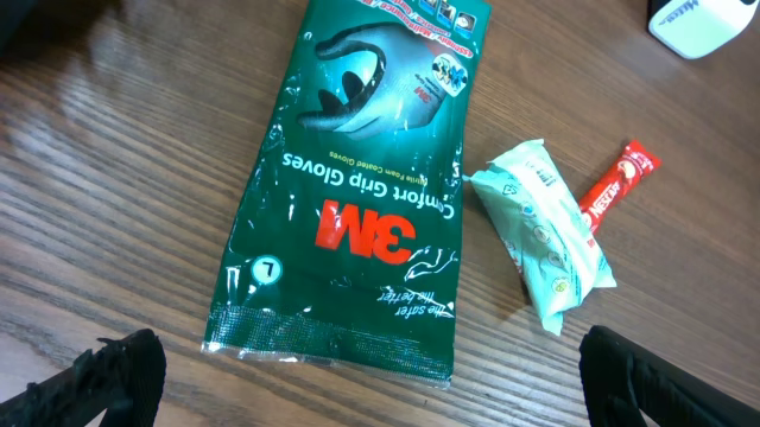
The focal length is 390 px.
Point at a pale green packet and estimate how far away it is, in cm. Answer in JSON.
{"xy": [520, 187], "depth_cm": 25.5}
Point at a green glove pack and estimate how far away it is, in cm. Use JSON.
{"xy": [336, 292], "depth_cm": 21.4}
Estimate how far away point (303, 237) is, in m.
0.214
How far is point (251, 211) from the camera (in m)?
0.210
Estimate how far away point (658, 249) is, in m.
0.350
